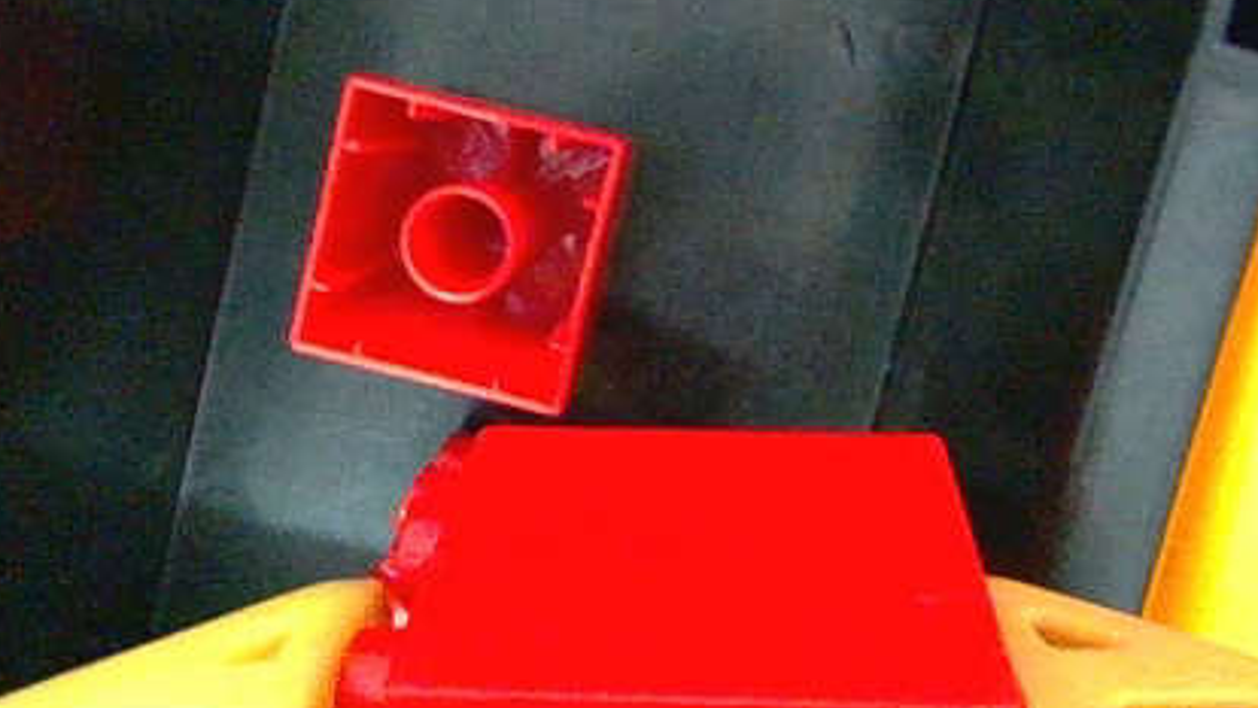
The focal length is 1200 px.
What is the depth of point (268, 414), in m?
0.177
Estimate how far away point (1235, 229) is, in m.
0.095
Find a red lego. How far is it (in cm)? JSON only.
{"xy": [688, 685], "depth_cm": 6.8}
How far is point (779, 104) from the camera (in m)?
0.170
